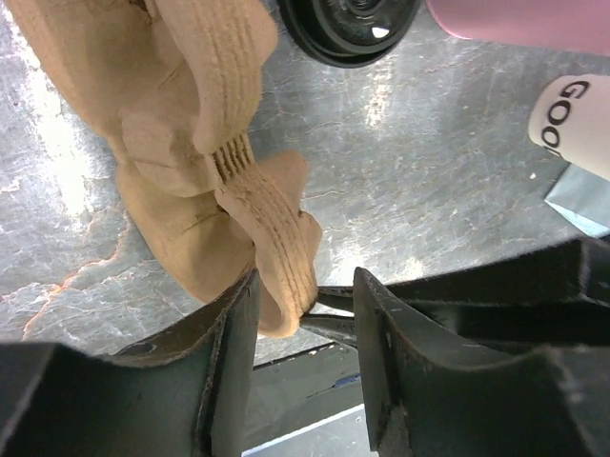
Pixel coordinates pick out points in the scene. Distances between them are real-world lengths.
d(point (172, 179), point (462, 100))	8.9 in
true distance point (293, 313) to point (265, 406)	9.1 in
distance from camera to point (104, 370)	1.6 in
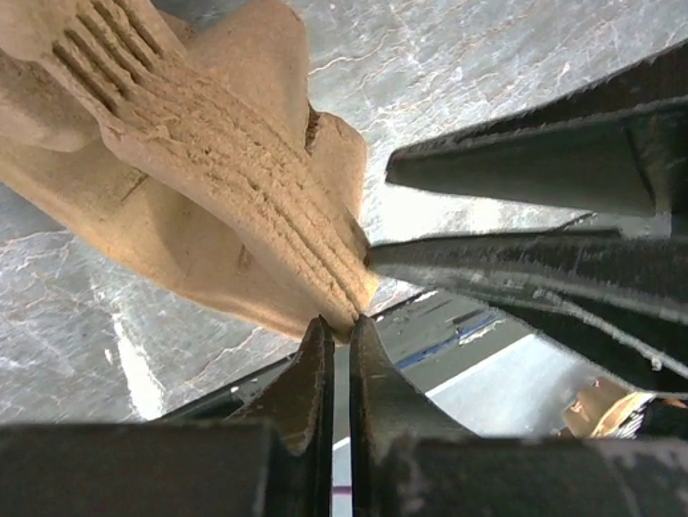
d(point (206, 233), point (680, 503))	5.1 in
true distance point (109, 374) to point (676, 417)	23.4 in
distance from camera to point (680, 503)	1.2 in
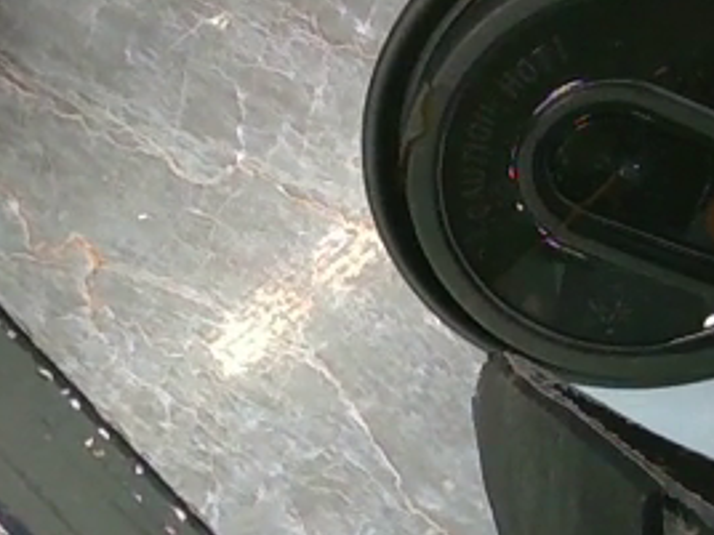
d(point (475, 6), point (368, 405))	7.4 in
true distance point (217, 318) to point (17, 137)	3.4 in
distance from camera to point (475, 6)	6.6 in
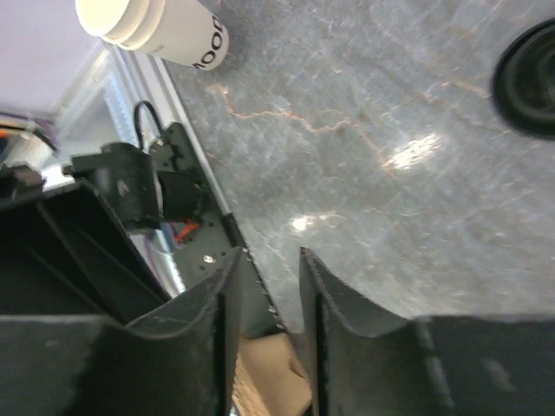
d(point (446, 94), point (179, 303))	11.5 in
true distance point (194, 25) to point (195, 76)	3.5 in
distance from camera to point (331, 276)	4.3 in
